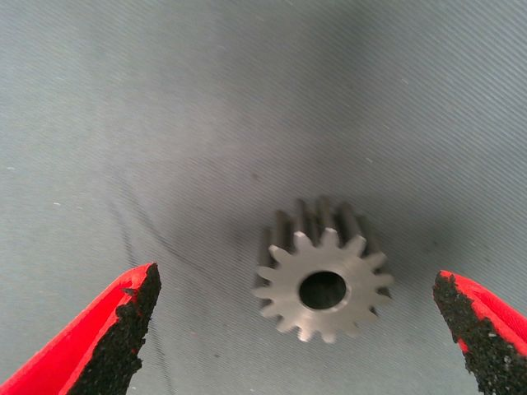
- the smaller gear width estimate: 0.040 m.
